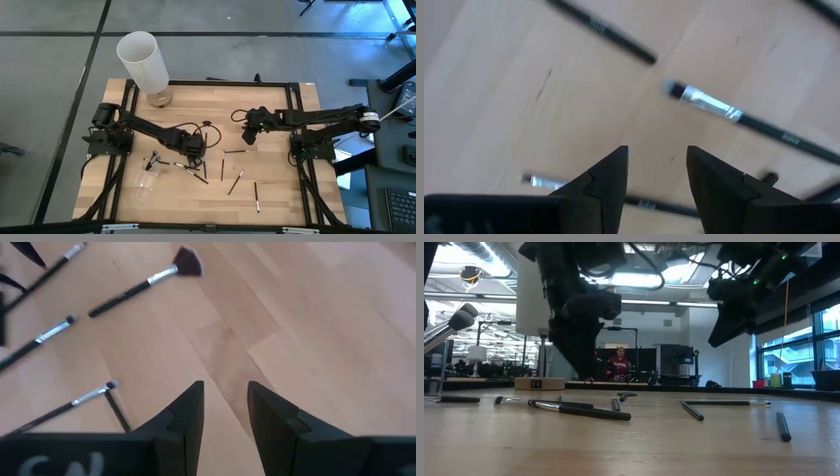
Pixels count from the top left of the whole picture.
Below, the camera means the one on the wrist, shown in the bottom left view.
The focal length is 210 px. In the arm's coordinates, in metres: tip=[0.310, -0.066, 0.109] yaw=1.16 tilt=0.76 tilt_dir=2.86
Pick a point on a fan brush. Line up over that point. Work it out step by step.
Fan brush: pixel (146, 284)
Spot straight below the gripper: (229, 420)
Offset right in the picture ≈ -0.097 m
Offset up in the picture ≈ 0.161 m
Picture right, in the arm's axes = (cos(yaw), sin(yaw)) = (cos(1.16), sin(1.16)) = (0.399, 0.917)
Picture up, in the arm's axes = (-sin(yaw), cos(yaw)) = (-0.917, 0.399)
Move = offset right × picture right + offset up × picture up = -0.097 × (0.399, 0.917) + 0.161 × (-0.917, 0.399) = (-0.186, -0.025) m
New position = tip + move = (0.310, -0.066) + (-0.186, -0.025) = (0.124, -0.091) m
Length of the move = √((-0.186)² + (-0.025)²) = 0.188 m
Lined up to begin with (within 0.02 m)? 0.188 ≥ 0.02, so no
